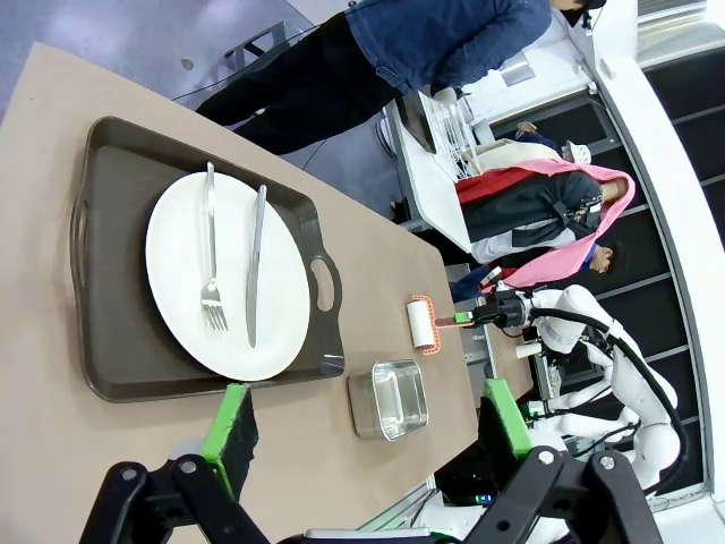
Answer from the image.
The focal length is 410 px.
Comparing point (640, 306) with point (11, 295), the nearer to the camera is point (11, 295).
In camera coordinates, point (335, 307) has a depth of 0.62 metres.
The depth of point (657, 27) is 2.99 metres.
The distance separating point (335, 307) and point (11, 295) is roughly 0.45 metres.
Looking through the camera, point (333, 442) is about 0.56 metres away.
